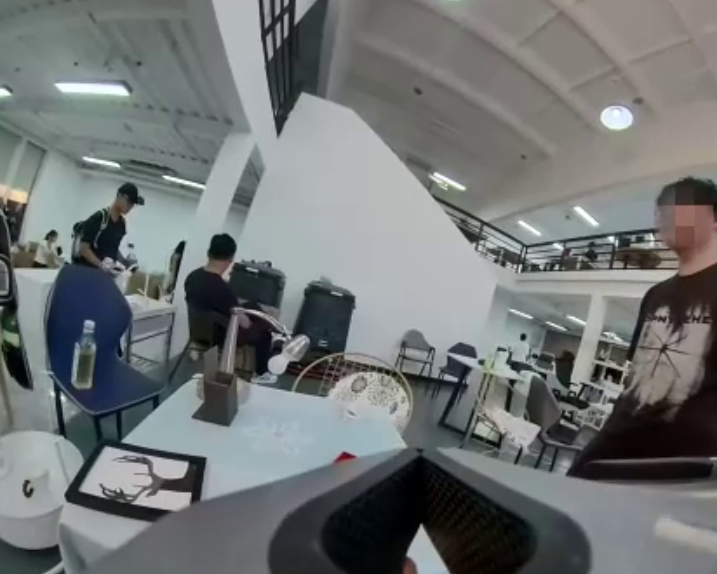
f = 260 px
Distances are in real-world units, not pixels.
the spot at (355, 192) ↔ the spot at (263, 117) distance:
148 cm
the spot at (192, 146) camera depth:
369 cm
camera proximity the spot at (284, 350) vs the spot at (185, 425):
the spot at (185, 425)
